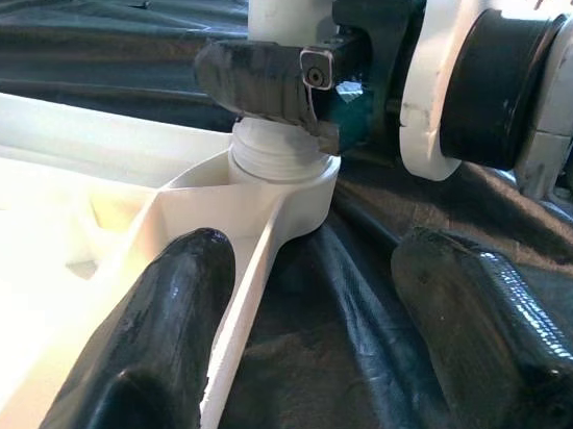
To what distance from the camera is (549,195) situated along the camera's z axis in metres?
0.109

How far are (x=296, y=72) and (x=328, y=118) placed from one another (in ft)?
0.052

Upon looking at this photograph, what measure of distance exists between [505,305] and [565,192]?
0.063 m

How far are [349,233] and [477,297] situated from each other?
0.454ft

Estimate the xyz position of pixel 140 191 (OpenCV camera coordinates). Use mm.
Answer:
(-59, -9, 170)

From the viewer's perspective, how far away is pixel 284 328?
0.160 m

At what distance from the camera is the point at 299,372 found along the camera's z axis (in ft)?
0.477

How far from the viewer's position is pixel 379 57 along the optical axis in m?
0.114

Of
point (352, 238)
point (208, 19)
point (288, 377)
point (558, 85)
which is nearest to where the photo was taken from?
point (558, 85)

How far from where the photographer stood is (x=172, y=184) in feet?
0.576

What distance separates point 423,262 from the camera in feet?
0.276

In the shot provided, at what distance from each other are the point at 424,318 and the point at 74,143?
7.88 inches

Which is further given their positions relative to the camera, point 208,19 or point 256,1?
point 208,19

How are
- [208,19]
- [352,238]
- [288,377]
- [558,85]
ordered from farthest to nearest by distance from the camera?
[208,19] > [352,238] > [288,377] > [558,85]

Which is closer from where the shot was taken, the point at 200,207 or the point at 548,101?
the point at 548,101

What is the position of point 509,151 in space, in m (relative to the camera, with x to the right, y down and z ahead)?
(0.056, -0.016, 0.106)

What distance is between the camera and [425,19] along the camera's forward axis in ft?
0.349

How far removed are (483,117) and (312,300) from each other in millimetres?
96

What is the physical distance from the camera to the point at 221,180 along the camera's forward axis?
0.633 ft

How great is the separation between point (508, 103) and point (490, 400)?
0.071 metres

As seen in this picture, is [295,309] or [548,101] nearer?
[548,101]

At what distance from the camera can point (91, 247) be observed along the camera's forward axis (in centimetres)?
16.9

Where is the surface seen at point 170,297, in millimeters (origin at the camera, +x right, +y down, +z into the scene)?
(-18, 13, 67)
